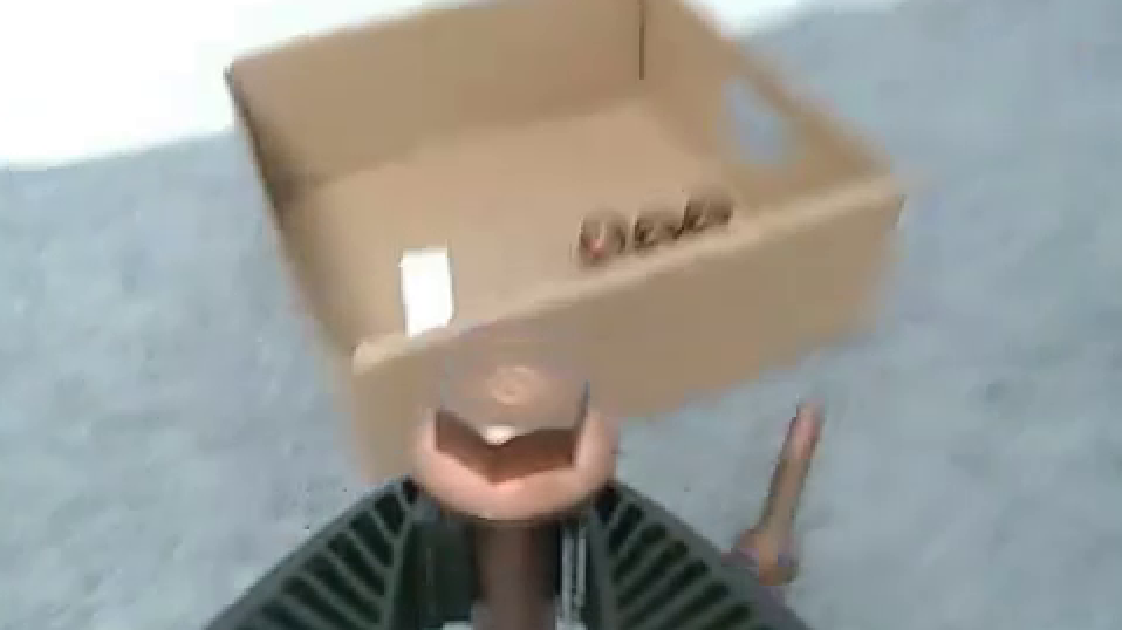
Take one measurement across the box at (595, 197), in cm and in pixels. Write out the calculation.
True span ~ 22.1 cm
Opposite edges: (293, 271), (853, 134)
Span in the image = sqrt((853 - 293)**2 + (271 - 134)**2) = 577 px
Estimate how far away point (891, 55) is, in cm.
54.3
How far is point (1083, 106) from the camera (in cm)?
50.5
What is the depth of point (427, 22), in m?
0.448
